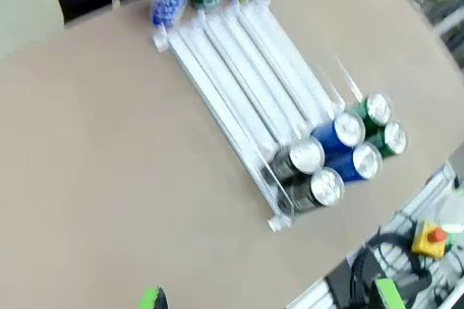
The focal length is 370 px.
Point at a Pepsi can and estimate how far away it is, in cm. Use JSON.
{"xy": [360, 164], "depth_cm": 49.3}
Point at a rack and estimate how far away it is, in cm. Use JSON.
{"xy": [258, 87], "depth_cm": 61.8}
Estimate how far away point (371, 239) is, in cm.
81.7
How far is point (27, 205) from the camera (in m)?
0.471
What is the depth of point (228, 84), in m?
0.600
